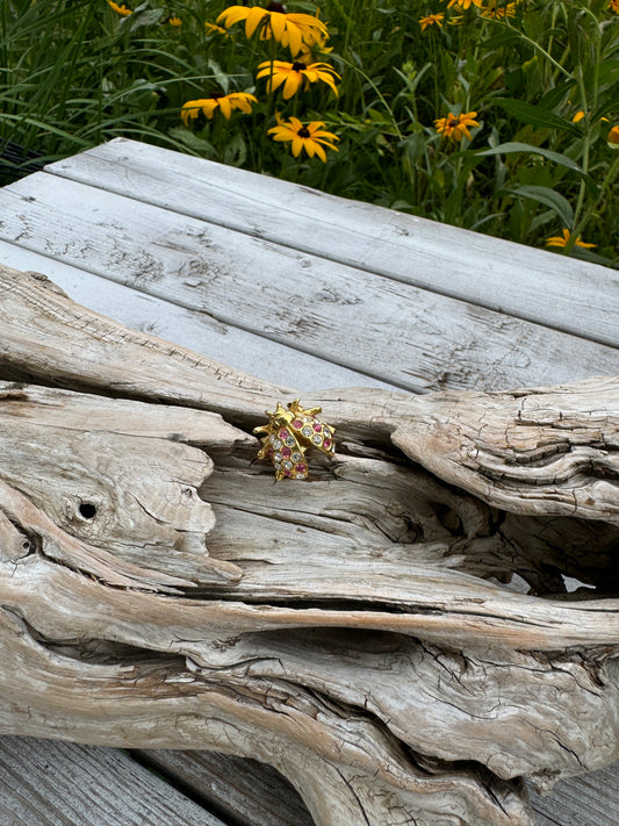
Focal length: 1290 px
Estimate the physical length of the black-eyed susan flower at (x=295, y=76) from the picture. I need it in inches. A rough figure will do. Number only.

3

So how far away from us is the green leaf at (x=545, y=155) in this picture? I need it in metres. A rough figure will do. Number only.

0.92

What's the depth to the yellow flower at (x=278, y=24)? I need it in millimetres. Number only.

1059

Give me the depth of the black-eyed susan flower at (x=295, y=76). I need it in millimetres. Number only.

1109

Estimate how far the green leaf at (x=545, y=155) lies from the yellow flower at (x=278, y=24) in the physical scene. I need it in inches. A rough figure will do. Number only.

11

